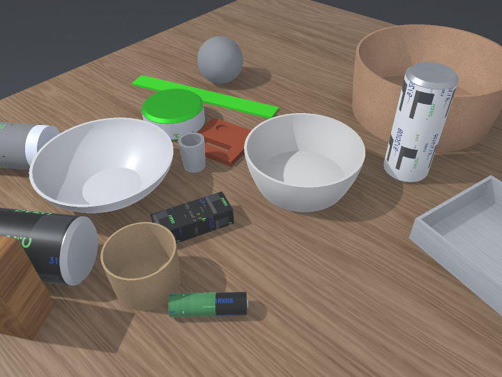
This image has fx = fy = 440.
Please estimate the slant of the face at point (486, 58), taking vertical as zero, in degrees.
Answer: 3 degrees
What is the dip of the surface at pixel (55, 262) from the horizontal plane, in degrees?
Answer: 58 degrees
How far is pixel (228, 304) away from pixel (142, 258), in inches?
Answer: 4 inches
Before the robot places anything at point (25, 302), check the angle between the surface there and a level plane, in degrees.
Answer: 90 degrees
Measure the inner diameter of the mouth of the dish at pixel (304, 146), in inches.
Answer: 5 inches
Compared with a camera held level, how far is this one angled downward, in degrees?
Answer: 43 degrees
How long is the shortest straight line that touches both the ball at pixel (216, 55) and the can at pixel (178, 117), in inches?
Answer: 2 inches
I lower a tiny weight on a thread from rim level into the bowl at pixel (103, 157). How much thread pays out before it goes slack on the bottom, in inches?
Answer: 2 inches
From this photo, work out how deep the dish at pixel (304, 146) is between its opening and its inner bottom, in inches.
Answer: 2 inches
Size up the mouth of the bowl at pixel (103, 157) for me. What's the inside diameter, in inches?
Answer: 6 inches
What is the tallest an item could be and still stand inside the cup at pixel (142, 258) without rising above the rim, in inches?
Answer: 2 inches
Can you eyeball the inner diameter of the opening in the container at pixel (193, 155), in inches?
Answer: 1 inch
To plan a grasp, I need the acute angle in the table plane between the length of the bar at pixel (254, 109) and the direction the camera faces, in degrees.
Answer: 64 degrees
